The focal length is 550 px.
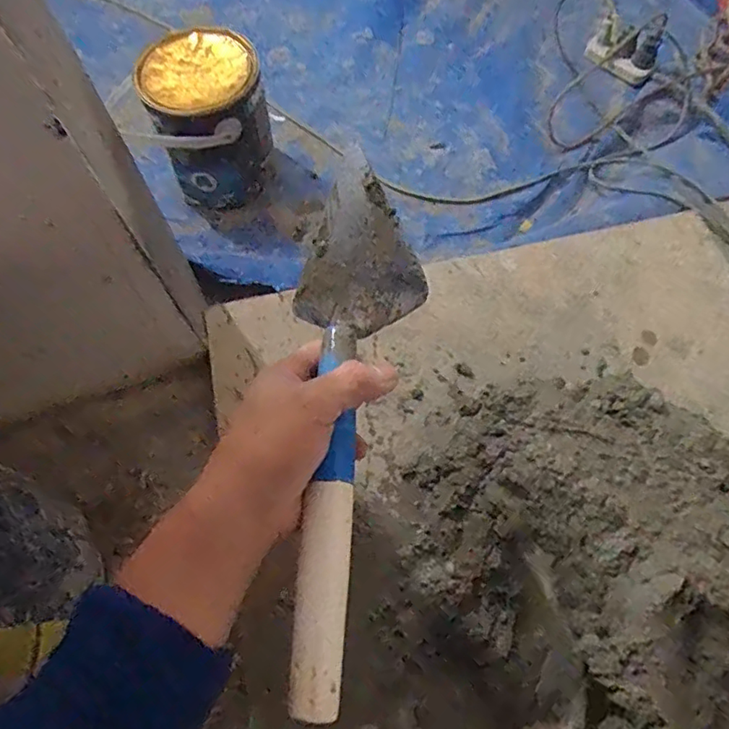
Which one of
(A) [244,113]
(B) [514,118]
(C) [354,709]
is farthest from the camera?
(B) [514,118]

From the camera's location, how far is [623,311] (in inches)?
26.66

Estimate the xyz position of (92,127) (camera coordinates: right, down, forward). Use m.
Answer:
(-0.208, -0.181, 0.405)

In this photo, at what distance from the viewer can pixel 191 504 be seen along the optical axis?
0.269 meters

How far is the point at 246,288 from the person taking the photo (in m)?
0.761

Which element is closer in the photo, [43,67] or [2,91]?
[2,91]

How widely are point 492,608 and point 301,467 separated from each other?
321 millimetres

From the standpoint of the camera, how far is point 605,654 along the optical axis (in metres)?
0.450

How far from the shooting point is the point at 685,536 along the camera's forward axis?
523 mm

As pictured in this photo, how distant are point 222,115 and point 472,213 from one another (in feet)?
1.265

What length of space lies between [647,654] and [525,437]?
205 mm

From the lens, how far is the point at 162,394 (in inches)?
26.96

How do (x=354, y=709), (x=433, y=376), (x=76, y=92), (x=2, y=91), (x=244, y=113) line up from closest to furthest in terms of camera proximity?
(x=2, y=91)
(x=76, y=92)
(x=354, y=709)
(x=433, y=376)
(x=244, y=113)

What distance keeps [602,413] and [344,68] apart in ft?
2.524

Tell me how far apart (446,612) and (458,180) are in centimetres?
62.4

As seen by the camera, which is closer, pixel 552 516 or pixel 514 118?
pixel 552 516

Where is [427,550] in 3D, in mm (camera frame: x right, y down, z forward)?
(63, 187, 564)

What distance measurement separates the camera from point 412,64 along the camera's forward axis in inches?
38.71

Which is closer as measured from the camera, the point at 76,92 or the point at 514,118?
the point at 76,92

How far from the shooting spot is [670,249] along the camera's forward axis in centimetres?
70.3

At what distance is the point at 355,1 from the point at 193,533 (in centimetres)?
113.9

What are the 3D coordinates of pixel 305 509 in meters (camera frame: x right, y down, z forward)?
(-0.032, 0.079, 0.301)

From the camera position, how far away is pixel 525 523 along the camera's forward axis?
1.697 ft
